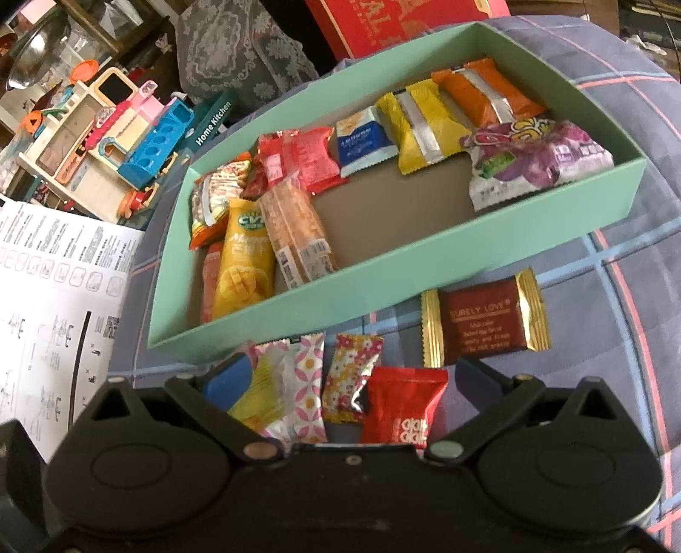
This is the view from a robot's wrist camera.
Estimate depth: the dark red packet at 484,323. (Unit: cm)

16.7

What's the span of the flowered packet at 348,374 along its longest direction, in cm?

5.9

